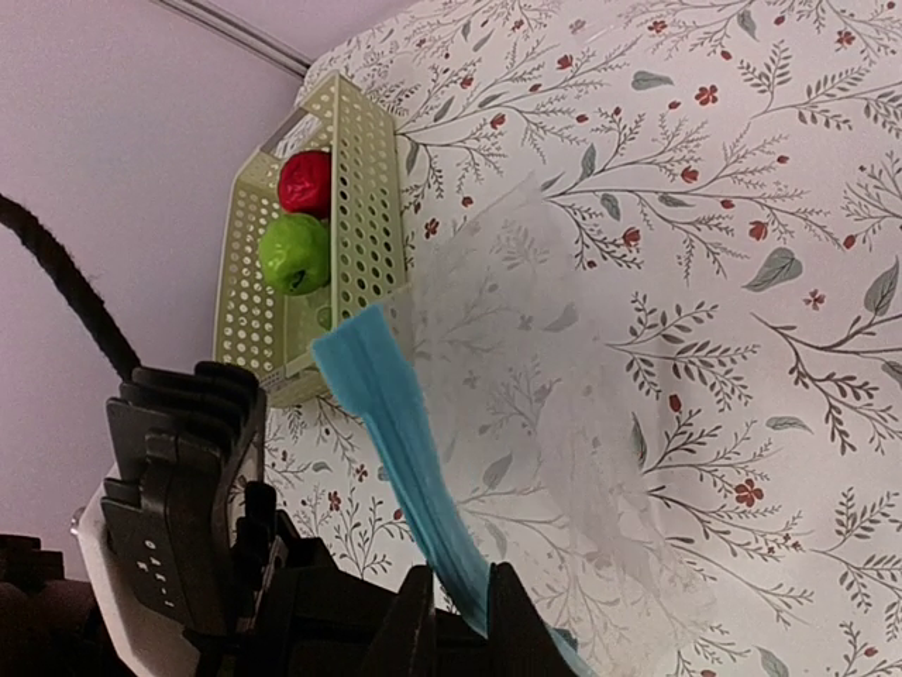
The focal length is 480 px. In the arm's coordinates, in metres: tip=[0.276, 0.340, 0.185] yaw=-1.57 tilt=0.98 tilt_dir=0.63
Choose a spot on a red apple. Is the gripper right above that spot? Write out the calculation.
Red apple: at (305, 179)
Going straight down, the gripper lands at: (682, 509)
Error right in the image: about -0.284 m
Error up in the image: about 0.301 m
Image right, in the arm's axes = (cos(yaw), sin(yaw)) = (cos(-1.57), sin(-1.57)) = (0.001, -1.000)
Image up, in the arm's axes = (-sin(yaw), cos(yaw)) = (1.000, 0.001)
Move = error right * image right + error up * image up = -0.284 * (0.001, -1.000) + 0.301 * (1.000, 0.001) = (0.301, 0.284) m
Goal = tip + move = (0.276, 0.340) + (0.301, 0.284) = (0.577, 0.624) m
Length of the move = sqrt(0.301^2 + 0.284^2) = 0.414 m
Lined up (within 0.02 m)? 0.414 >= 0.02, so no
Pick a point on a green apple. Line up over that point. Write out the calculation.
Green apple: at (292, 250)
Going straight down, the gripper lands at: (682, 509)
Error right in the image: about -0.284 m
Error up in the image: about 0.221 m
Image right, in the arm's axes = (cos(yaw), sin(yaw)) = (cos(-1.57), sin(-1.57)) = (0.001, -1.000)
Image up, in the arm's axes = (-sin(yaw), cos(yaw)) = (1.000, 0.001)
Move = error right * image right + error up * image up = -0.284 * (0.001, -1.000) + 0.221 * (1.000, 0.001) = (0.221, 0.284) m
Goal = tip + move = (0.276, 0.340) + (0.221, 0.284) = (0.497, 0.624) m
Length of the move = sqrt(0.221^2 + 0.284^2) = 0.360 m
Lined up already (within 0.02 m)? 0.360 >= 0.02, so no
